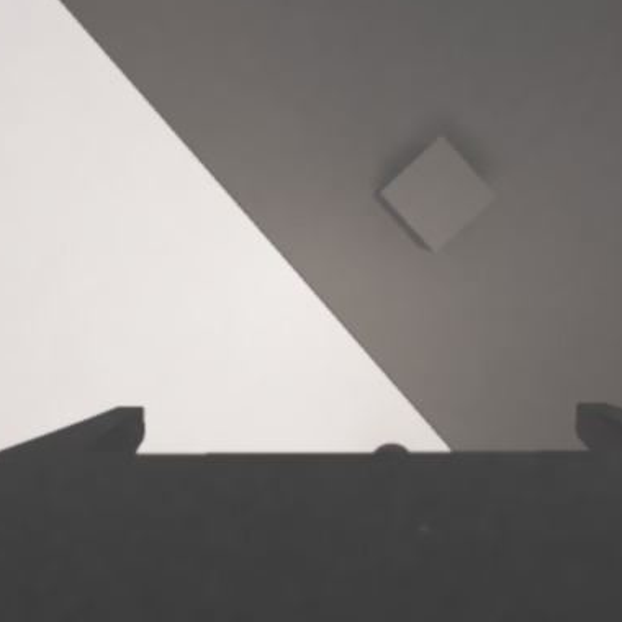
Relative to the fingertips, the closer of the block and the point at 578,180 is the block.
